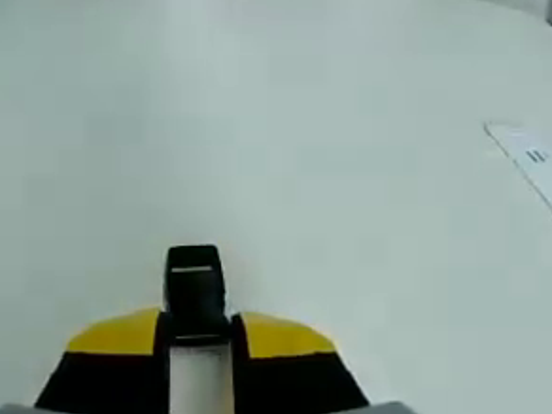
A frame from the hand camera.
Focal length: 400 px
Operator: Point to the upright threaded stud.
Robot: upright threaded stud not visible
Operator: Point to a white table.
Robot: (358, 127)
